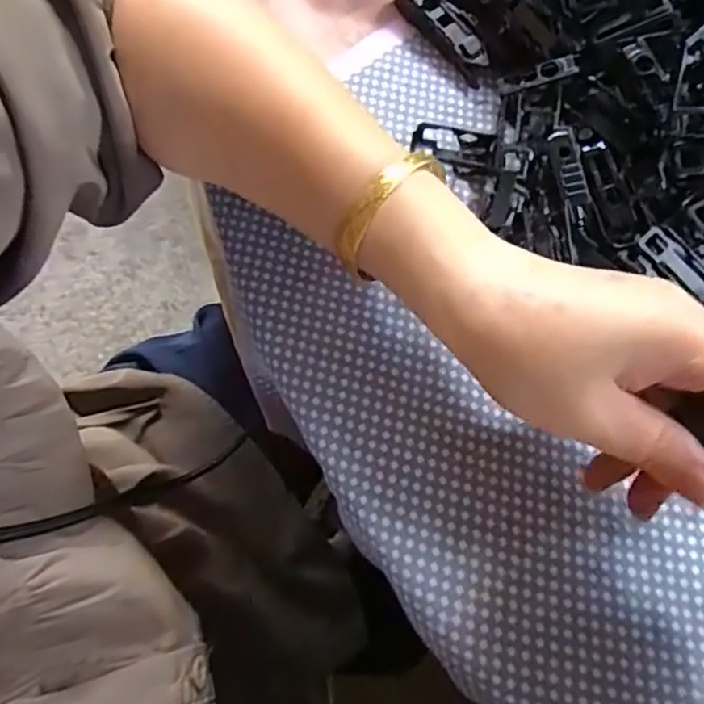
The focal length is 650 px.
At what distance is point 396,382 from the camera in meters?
0.275

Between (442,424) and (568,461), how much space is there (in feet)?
0.174

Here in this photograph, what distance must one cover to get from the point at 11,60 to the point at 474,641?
0.268 m

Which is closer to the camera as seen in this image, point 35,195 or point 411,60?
point 35,195

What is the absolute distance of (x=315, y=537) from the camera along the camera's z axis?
0.512 meters

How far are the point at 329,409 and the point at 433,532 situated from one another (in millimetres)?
63

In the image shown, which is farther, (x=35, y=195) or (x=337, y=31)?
(x=337, y=31)

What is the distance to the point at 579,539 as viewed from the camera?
0.255 meters

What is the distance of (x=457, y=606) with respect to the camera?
253 mm

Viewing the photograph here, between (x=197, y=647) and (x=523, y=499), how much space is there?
0.165 m

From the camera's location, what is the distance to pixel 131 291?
115.9 centimetres

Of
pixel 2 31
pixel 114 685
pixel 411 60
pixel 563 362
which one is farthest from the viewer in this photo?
pixel 411 60

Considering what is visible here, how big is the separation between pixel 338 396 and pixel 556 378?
108 mm

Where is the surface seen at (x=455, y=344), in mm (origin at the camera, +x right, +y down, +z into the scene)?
(36, -4, 213)

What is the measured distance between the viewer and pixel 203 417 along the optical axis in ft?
1.689

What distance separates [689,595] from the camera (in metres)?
0.249

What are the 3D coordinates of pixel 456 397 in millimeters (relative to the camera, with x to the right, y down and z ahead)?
(46, 17, 271)

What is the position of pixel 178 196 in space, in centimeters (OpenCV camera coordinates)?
(-30.6, -29.4, 119.9)

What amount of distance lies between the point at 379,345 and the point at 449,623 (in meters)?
0.109

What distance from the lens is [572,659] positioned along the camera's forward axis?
0.807 feet

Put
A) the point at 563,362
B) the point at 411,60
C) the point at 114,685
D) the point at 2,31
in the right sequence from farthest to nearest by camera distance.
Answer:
the point at 411,60 > the point at 114,685 > the point at 2,31 > the point at 563,362

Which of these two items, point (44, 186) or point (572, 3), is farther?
point (572, 3)

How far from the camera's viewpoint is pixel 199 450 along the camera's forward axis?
51.5 centimetres
